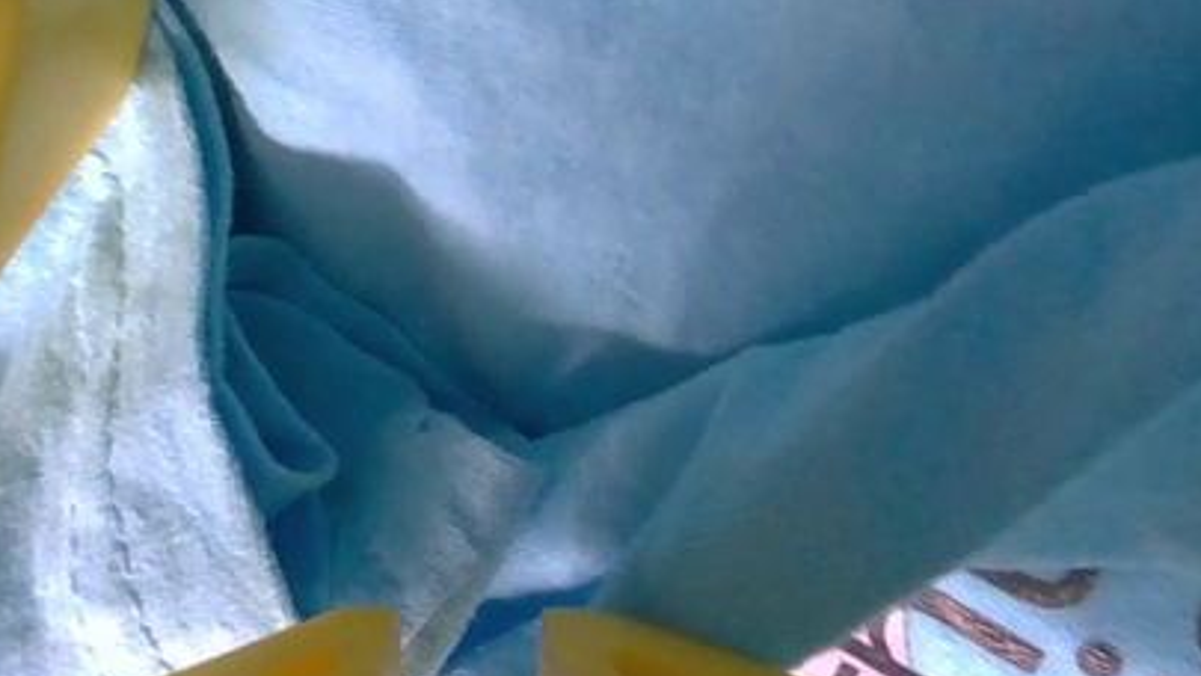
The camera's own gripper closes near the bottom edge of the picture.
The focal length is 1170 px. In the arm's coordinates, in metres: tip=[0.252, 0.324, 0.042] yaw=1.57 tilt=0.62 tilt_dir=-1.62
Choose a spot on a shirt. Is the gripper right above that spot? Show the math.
Shirt: pixel (689, 45)
Going straight down, the gripper lands at: (548, 577)
Error right in the image ≈ 0.005 m
Error up in the image ≈ 0.046 m
Image right, in the arm's axes = (cos(yaw), sin(yaw)) = (cos(1.57), sin(1.57)) = (0.001, 1.000)
Image up, in the arm's axes = (-sin(yaw), cos(yaw)) = (-1.000, 0.001)
Move = error right × image right + error up × image up = 0.005 × (0.001, 1.000) + 0.046 × (-1.000, 0.001) = (-0.046, 0.005) m
Target = tip + move = (0.252, 0.324) + (-0.046, 0.005) = (0.206, 0.329) m
Length of the move = √((-0.046)² + 0.005²) = 0.046 m
Lined up (within 0.02 m)? 0.046 ≥ 0.02, so no
